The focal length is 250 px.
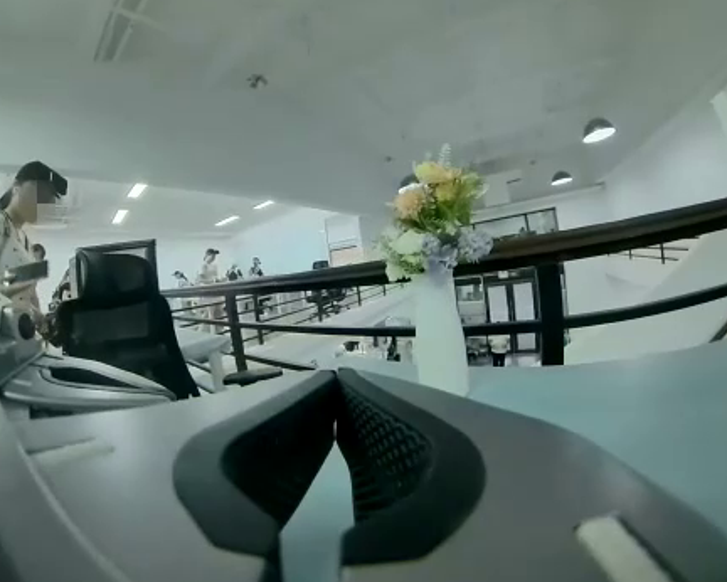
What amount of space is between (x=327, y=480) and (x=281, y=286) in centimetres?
85.8

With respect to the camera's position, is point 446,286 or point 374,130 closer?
point 446,286

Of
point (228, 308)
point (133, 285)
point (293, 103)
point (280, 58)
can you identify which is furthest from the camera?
point (293, 103)

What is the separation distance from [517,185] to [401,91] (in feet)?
12.97

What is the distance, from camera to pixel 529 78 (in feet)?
9.09

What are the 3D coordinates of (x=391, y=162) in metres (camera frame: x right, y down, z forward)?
(0.645, -2.763, 5.056)

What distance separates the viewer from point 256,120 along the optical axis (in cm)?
274.2

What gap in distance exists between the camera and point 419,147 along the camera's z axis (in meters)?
4.72

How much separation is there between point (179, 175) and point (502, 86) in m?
4.90

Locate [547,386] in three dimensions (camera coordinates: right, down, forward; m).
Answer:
(0.338, 0.184, 0.420)

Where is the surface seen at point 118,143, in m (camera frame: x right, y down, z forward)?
(-2.580, -1.452, 1.682)

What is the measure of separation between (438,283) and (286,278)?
0.75 metres

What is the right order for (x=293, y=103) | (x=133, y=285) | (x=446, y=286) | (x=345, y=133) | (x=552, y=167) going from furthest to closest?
(x=552, y=167), (x=345, y=133), (x=293, y=103), (x=133, y=285), (x=446, y=286)

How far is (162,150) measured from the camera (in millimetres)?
2075

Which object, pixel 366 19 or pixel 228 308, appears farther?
pixel 366 19

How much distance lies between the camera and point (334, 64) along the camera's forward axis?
7.785 ft

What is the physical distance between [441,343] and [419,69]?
12.542 ft

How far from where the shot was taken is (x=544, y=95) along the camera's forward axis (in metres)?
3.13

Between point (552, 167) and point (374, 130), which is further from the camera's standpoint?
point (552, 167)

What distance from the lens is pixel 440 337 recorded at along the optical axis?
451 mm

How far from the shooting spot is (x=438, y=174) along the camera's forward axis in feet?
1.15

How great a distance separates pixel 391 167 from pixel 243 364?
199.58 inches

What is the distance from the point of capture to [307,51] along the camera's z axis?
6.825ft
